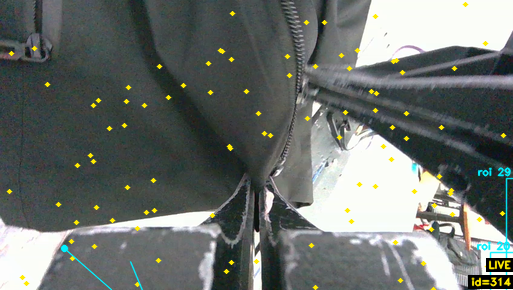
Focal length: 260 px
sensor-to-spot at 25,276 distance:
0.143 m
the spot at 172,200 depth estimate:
0.200 m
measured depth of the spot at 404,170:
0.744 m
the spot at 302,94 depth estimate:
0.137 m
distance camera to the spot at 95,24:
0.149 m
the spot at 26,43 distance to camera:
0.131 m
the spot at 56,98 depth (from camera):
0.143 m
